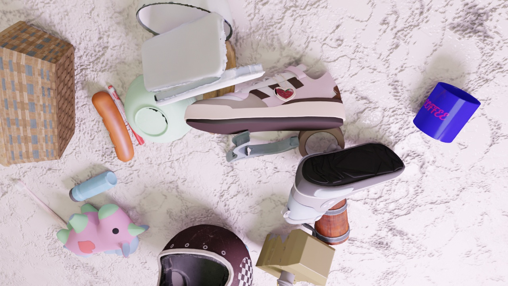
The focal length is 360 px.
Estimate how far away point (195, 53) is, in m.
0.55
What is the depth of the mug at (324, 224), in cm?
82.1
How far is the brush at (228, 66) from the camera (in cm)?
70.3
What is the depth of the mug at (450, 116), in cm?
68.1
